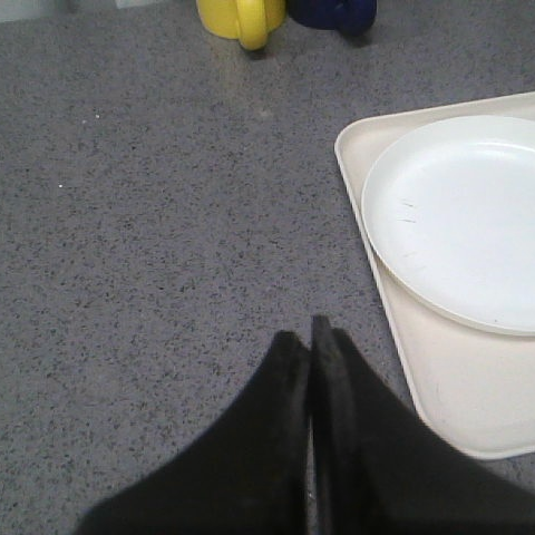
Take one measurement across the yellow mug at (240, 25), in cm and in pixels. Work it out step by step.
True size ≈ 7.2 cm
Endpoints: (204, 25), (279, 25)
Apparent size = 279 - 204 = 75 px
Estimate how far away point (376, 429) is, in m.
0.08
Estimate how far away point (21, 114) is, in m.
0.47
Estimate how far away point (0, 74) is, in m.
0.51
